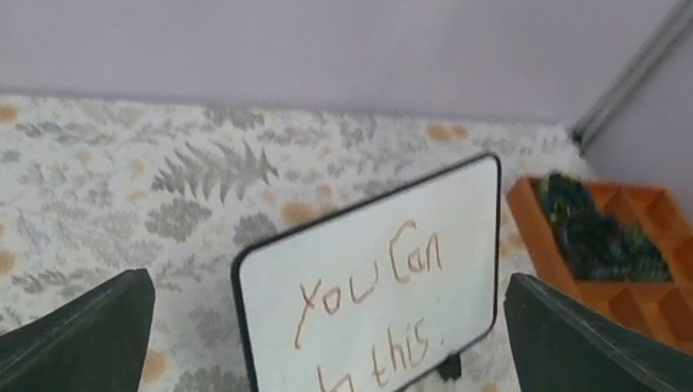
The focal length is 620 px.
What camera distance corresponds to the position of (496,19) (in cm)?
82.4

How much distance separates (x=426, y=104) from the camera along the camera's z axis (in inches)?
36.28

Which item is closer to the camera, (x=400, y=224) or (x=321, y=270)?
(x=321, y=270)

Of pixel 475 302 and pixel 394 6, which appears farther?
pixel 394 6

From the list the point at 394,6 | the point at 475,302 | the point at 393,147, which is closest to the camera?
the point at 475,302

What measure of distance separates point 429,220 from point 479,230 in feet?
0.26

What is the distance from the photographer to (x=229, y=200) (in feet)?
2.35

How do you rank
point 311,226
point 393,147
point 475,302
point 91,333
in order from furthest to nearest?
point 393,147 → point 475,302 → point 311,226 → point 91,333

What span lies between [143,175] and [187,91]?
14.4 cm

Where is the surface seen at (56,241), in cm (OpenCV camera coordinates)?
(-29.0, 4.6, 61.2)

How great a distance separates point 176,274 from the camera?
0.63m

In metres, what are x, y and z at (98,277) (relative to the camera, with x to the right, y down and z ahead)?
(-0.244, 0.081, 0.602)

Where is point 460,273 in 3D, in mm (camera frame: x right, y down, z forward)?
(112, 77, 610)

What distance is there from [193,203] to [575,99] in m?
0.64

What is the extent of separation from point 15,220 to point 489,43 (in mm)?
627

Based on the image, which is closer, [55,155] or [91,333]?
[91,333]

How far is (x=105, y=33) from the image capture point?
68.8cm

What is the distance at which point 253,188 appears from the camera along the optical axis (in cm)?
73.8

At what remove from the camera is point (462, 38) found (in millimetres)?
832

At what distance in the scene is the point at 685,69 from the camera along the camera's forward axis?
0.90 m

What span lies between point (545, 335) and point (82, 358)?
8.7cm

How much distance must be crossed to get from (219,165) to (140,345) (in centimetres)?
62.0

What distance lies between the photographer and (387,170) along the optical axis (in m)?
0.83
